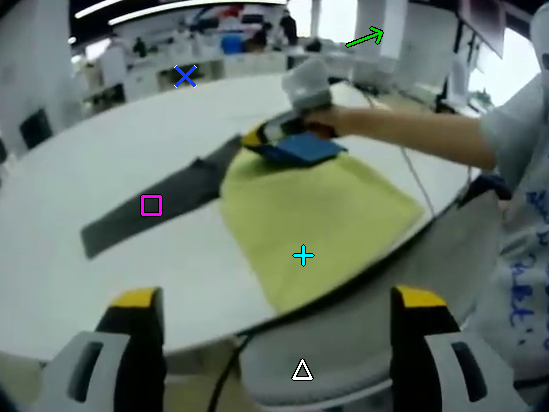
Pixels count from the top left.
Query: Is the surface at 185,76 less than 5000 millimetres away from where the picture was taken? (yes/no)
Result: yes
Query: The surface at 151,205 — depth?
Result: approx. 377 millimetres
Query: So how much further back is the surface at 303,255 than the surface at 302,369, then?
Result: approx. 108 millimetres
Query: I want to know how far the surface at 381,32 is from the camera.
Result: approx. 2790 millimetres
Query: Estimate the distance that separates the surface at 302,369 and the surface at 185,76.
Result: approx. 3588 millimetres
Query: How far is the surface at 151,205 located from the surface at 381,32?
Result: approx. 4733 millimetres
